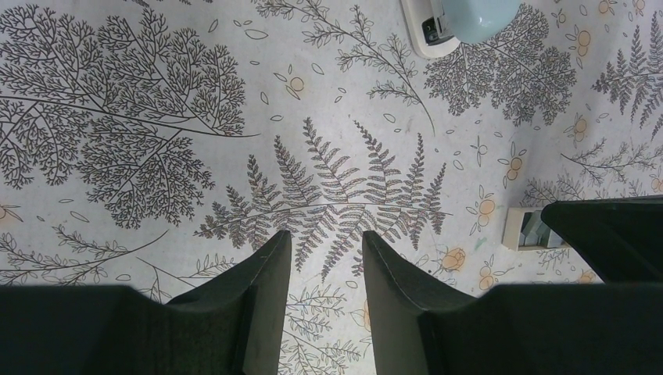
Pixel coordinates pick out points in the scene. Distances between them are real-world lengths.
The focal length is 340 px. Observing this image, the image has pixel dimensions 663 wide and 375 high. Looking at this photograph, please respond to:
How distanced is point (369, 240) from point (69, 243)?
0.154 meters

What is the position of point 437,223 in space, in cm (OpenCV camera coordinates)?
(7.1, 2.2, 22.9)

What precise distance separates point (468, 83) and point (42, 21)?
0.224 metres

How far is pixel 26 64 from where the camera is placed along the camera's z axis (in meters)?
0.150

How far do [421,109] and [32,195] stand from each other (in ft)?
0.694

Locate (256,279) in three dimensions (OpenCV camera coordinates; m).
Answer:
(-0.020, 0.023, 0.087)

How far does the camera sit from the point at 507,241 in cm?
24.5

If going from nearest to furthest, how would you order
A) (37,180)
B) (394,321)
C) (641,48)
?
(394,321) → (37,180) → (641,48)

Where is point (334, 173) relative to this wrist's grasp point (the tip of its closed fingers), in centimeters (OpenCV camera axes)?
(0.3, -2.9, 5.2)

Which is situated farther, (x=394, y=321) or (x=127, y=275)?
(x=127, y=275)

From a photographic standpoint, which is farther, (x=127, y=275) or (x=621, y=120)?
(x=621, y=120)

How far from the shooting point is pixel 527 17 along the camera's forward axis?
0.213 metres

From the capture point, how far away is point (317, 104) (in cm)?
18.9

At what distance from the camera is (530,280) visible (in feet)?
0.875

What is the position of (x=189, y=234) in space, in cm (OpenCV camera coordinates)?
(-8.0, 2.4, 18.6)

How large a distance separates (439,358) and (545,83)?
0.782 ft

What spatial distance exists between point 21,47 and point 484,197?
268mm

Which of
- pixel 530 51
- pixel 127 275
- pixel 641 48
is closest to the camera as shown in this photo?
pixel 127 275

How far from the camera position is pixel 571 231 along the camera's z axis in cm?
20.9

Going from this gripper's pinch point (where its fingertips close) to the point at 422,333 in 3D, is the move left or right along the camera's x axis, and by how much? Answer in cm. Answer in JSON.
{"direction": "right", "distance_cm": 1.6}

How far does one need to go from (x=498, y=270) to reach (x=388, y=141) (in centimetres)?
13.8

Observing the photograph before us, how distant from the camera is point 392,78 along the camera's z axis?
19.8cm

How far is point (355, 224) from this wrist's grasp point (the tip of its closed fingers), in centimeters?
6.5

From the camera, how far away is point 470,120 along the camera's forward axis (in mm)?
219

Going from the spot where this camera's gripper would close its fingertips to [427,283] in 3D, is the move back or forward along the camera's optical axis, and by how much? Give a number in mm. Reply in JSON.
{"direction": "back", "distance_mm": 64}

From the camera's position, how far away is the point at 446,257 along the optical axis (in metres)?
0.238

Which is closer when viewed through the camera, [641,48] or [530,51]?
[530,51]
